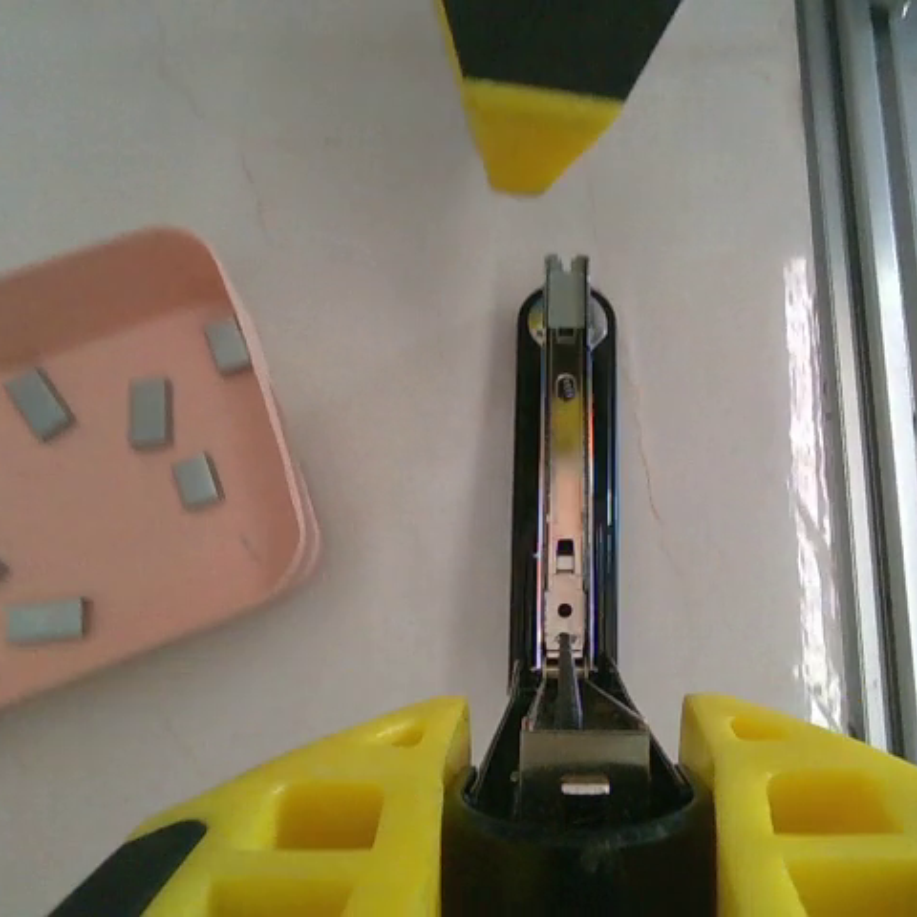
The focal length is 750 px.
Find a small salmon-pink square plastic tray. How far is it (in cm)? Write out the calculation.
Position in the image: (81, 514)
Edges: (22, 269), (145, 647)
Apparent span = √((145 − 22)² + (647 − 269)²) = 398 px
Actual span ≈ 13.1 cm
Depth = focal length × actual span ÷ apparent span = 750 × 13.1 ÷ 398 = 24.7 cm
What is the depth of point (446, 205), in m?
0.295
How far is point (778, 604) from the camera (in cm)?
26.5
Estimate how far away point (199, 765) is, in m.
0.250
